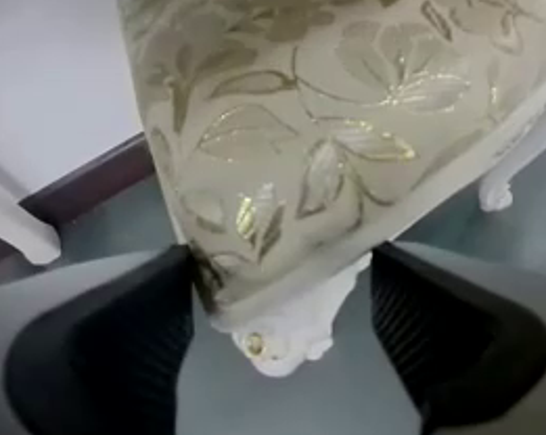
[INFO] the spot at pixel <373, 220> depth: 9cm
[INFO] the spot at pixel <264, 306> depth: 9cm
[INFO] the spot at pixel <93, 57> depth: 38cm
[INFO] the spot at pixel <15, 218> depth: 43cm
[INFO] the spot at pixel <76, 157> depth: 50cm
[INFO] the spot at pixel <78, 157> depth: 50cm
